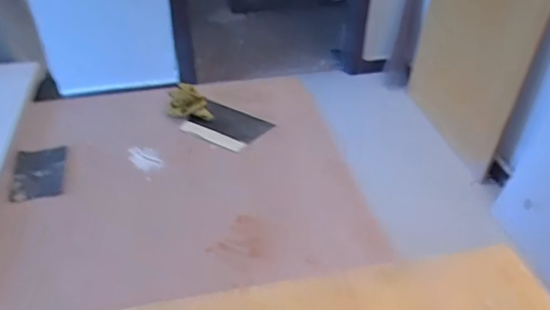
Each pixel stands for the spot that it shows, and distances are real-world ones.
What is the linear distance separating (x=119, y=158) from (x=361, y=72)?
209.7 centimetres

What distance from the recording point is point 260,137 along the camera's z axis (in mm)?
816

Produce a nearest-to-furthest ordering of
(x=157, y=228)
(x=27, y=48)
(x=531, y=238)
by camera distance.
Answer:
1. (x=157, y=228)
2. (x=27, y=48)
3. (x=531, y=238)

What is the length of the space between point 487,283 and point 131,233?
17.84 inches

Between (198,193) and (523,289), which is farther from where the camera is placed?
(198,193)

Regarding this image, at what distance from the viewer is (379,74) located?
2706 mm

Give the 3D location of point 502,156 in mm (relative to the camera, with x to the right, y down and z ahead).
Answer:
(877, 5, 1869)

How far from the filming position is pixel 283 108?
856 mm

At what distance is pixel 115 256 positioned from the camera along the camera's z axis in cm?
62.6

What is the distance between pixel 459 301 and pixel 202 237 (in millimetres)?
327

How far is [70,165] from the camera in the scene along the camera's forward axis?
2.459ft

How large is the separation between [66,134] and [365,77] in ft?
6.884

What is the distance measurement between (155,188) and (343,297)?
1.033 ft

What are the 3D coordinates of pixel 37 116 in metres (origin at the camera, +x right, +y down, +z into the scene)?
(-0.417, -0.068, 0.850)

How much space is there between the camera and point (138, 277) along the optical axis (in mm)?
602

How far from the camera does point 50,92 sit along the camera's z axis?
1.227 meters

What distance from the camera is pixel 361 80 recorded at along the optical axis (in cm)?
271.8

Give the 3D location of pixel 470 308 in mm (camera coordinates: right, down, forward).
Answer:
(226, 177, 558)

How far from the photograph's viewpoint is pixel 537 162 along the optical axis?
1.885 meters

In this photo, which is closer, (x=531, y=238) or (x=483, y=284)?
(x=483, y=284)

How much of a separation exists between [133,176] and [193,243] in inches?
6.46

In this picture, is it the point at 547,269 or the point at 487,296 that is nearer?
the point at 487,296

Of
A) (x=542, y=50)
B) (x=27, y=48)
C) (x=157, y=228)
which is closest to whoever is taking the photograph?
(x=157, y=228)
